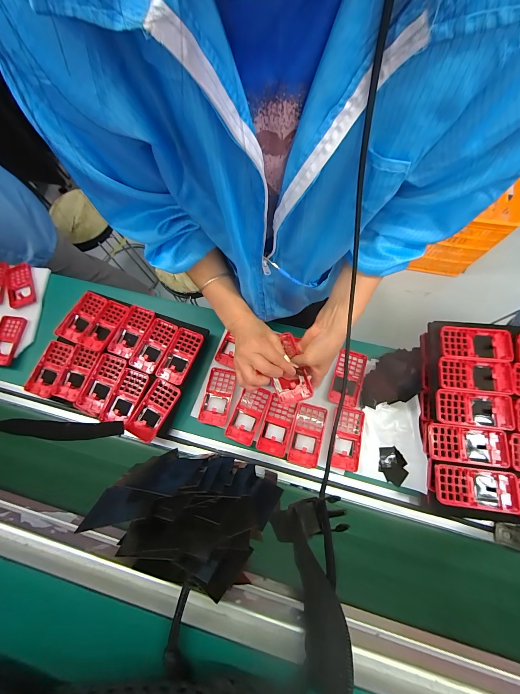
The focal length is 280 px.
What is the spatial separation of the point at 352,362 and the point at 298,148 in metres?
0.474

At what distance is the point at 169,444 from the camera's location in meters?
0.627

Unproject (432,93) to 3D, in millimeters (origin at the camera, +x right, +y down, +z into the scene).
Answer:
(123, -181, 203)

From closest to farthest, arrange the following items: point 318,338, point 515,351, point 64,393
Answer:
1. point 318,338
2. point 515,351
3. point 64,393

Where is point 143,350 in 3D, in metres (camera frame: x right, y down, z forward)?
(-0.266, 0.007, 0.646)

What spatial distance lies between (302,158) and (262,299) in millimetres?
276

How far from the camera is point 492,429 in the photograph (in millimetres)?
512

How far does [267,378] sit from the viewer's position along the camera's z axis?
1.463ft

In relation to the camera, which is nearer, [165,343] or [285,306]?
[285,306]

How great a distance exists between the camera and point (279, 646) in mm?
133

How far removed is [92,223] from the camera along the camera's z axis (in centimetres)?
126.2

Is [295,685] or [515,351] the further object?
[515,351]

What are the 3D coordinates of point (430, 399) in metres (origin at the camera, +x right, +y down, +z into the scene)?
(0.349, 0.106, 0.580)

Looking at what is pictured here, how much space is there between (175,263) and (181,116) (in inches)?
8.89

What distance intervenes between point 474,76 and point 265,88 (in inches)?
5.79

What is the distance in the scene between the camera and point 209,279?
474mm

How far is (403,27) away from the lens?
0.180 m

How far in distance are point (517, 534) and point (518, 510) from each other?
0.112 metres

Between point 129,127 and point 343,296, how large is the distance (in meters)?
0.333

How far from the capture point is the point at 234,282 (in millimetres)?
499

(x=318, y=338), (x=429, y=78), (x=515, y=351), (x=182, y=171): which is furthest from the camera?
(x=515, y=351)

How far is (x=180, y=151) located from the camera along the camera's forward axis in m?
0.293

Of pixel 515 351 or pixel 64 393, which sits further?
pixel 64 393
